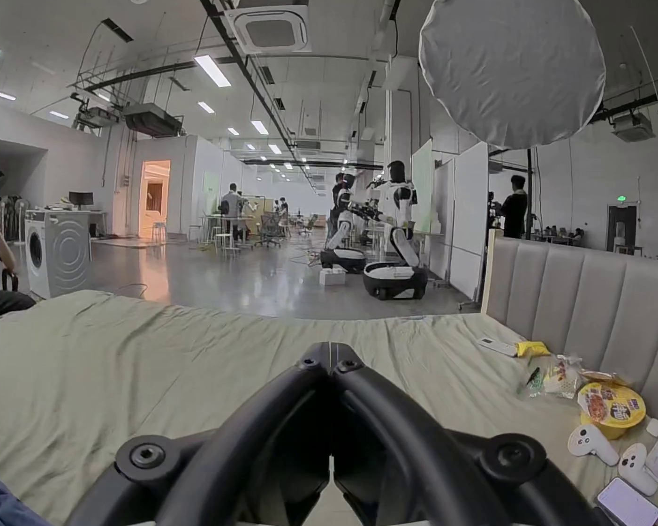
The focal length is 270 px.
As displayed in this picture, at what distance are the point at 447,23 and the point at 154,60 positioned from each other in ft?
22.67

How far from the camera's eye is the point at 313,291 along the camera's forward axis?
10.642ft

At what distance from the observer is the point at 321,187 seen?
721.3cm

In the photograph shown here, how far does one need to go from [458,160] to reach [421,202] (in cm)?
93.7

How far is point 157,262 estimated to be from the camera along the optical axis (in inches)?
159.48

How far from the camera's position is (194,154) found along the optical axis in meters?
6.16

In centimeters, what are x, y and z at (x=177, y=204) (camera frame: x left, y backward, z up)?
(409.7, -628.7, 148.7)

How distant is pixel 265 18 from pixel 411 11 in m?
3.01

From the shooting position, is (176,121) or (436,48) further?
(176,121)

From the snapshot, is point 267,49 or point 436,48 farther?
point 267,49

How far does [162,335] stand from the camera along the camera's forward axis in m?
0.74

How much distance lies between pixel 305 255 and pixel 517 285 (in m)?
4.84

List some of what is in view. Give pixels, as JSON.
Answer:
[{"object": "phone", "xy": [626, 506]}, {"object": "noodle cup", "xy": [611, 407]}, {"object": "padded headboard", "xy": [611, 311]}]

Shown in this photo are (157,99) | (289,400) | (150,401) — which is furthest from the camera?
(157,99)

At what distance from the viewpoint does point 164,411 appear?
426 mm

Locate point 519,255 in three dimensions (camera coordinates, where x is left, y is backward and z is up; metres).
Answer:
(-0.711, -0.830, 0.010)

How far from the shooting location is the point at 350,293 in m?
3.13

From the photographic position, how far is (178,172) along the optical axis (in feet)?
20.30
